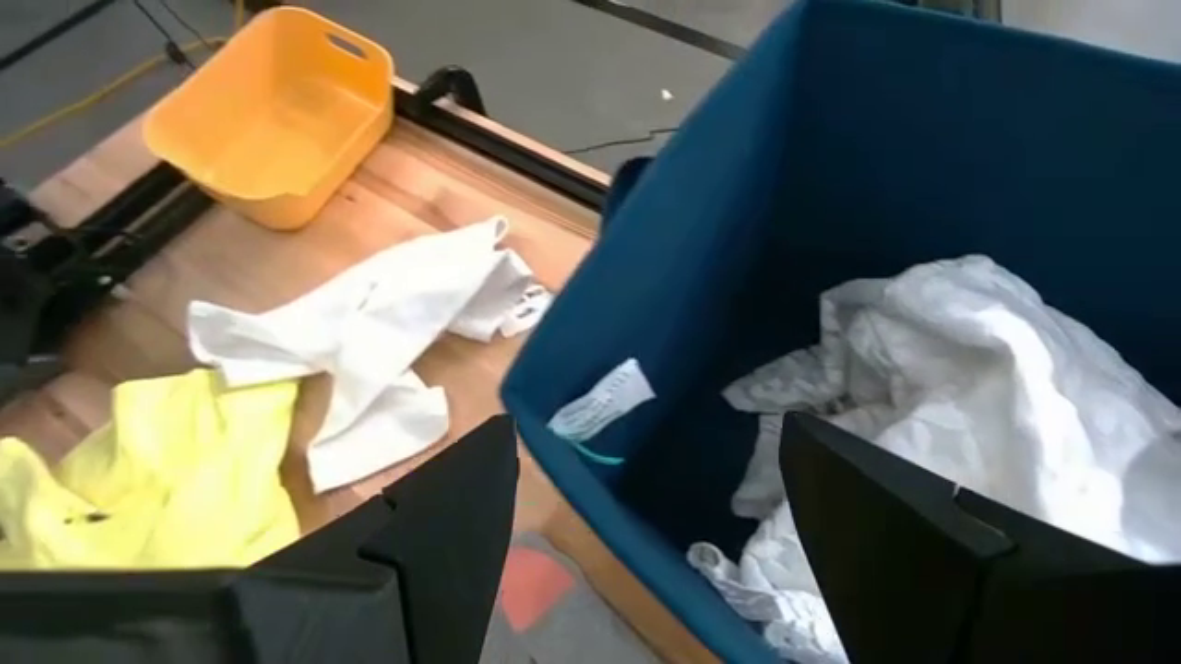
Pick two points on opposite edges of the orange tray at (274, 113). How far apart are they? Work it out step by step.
Actual size ≈ 17.6 cm
Edge pixels: (215, 56), (353, 172)
Size in pixels = sqrt((353 - 215)^2 + (172 - 56)^2) = 180 px
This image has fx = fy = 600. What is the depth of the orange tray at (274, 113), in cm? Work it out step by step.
Depth = focal length * actual size / size in pixels = 600 * 17.6 / 180 = 58.7 cm
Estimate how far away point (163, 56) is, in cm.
205.6
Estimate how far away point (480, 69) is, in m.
1.917
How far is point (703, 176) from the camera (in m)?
0.286
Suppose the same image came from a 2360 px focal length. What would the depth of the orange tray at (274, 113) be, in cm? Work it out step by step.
Depth = focal length * actual size / size in pixels = 2360 * 17.6 / 180 = 230.8 cm
